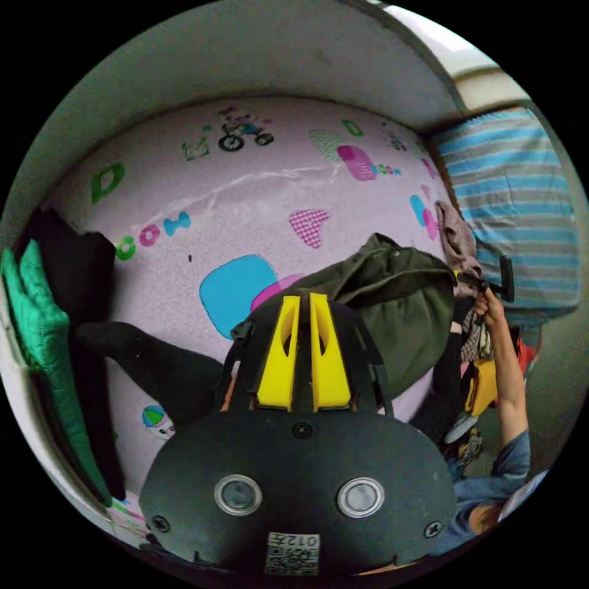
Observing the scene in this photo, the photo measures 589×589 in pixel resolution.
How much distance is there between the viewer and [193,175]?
244 millimetres

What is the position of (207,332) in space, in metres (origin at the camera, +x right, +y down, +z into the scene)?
(-0.157, 0.057, 0.271)

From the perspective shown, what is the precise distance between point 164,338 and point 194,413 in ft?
0.454

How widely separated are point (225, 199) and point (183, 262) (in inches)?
5.50

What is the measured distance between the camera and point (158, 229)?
8.98 inches

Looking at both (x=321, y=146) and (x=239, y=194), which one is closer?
(x=239, y=194)

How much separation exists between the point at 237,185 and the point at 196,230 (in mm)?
121

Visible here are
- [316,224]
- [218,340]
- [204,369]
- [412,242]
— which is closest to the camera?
[204,369]

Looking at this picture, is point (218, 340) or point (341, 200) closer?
point (218, 340)

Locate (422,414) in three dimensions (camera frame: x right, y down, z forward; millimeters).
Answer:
(519, 477, 506)

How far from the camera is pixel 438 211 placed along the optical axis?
1.932ft

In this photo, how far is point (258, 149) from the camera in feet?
0.950

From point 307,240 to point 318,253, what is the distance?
35 millimetres

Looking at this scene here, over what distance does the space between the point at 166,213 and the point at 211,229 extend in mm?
96

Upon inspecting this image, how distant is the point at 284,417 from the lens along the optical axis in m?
0.050

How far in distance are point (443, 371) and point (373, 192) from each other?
2.418ft

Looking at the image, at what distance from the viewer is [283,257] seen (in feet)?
1.050

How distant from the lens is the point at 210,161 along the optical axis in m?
0.253

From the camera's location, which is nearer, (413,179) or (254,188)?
(254,188)

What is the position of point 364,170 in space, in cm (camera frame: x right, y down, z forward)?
(19.8, -38.9, 40.7)

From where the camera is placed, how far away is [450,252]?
579 millimetres

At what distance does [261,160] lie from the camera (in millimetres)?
293

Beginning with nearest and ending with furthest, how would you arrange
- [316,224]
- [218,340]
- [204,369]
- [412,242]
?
[204,369], [218,340], [316,224], [412,242]
